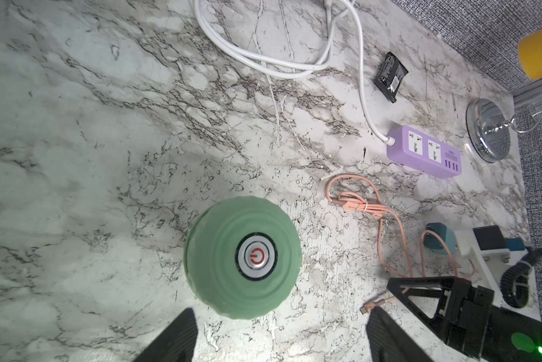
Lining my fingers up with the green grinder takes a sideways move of 2 cm left.
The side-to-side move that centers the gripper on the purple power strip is 23 cm right.
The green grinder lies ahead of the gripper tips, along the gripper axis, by 4 cm.
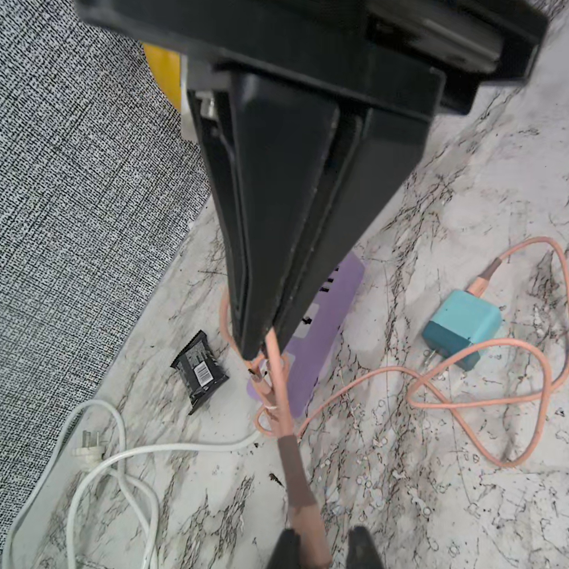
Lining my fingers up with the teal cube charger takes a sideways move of 11 cm right.
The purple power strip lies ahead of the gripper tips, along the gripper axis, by 24 cm.
